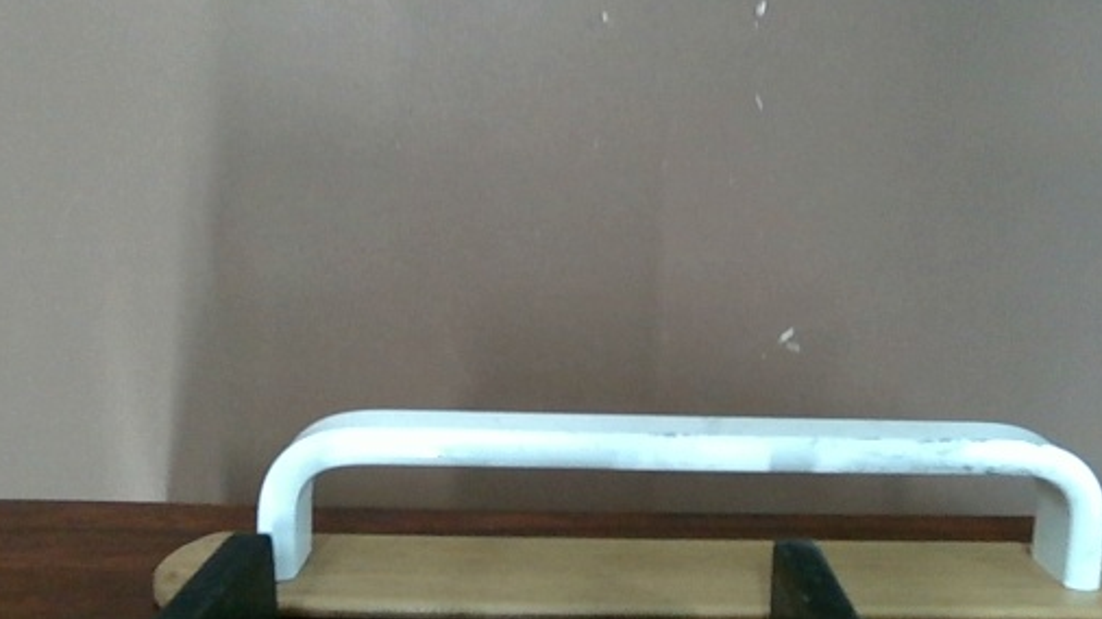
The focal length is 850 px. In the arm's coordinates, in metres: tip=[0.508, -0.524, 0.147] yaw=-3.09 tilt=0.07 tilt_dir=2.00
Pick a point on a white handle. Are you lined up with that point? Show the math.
White handle: at (366, 437)
Spot straight below the gripper: (522, 586)
Gap right in the image: about -0.031 m
Gap up in the image: about 0.029 m
Image right, in the arm's axes = (cos(yaw), sin(yaw)) = (cos(-3.09), sin(-3.09)) = (-0.999, -0.052)
Image up, in the arm's axes = (-sin(yaw), cos(yaw)) = (0.052, -0.999)
Move = gap right * image right + gap up * image up = -0.031 * (-0.999, -0.052) + 0.029 * (0.052, -0.999) = (0.032, -0.027) m
Target = tip + move = (0.508, -0.524) + (0.032, -0.027) = (0.540, -0.551) m
Distance to move = sqrt(0.032^2 + (-0.027)^2) = 0.042 m
Lined up (within 0.02 m)? 0.042 >= 0.02, so no
